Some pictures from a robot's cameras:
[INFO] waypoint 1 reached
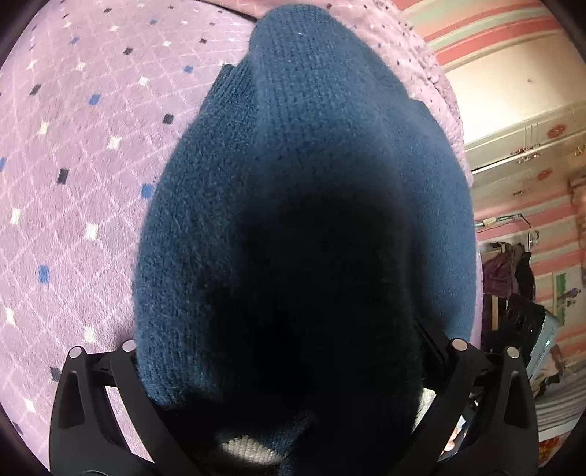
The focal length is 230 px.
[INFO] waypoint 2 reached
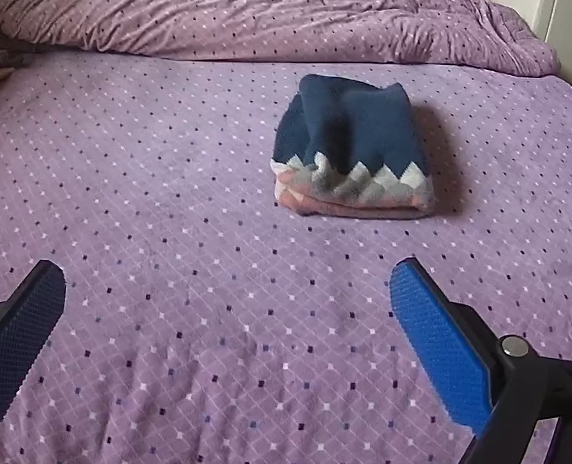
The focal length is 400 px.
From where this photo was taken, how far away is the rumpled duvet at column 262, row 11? 921 mm.
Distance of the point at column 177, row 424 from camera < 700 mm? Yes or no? Yes.
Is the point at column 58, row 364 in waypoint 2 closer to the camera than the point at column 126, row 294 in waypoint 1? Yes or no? No.
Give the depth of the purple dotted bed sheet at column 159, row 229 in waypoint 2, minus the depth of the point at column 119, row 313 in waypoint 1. 494 mm.
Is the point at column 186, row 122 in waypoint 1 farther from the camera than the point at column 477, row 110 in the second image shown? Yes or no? No.
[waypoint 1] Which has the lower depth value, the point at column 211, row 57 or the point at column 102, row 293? The point at column 102, row 293.
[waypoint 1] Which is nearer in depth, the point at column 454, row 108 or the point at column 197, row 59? The point at column 197, row 59.
